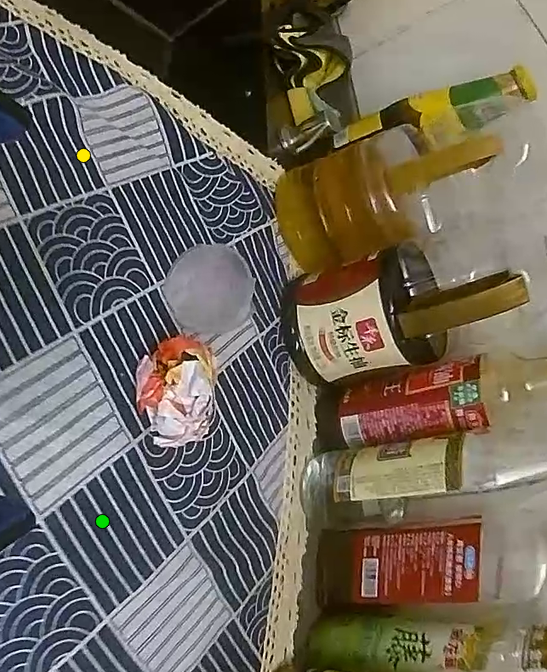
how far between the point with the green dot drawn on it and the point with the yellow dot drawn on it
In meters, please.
Close to 0.231m.
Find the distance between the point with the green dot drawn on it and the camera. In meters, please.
Close to 0.265m.
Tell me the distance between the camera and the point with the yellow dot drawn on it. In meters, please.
0.313m or so.
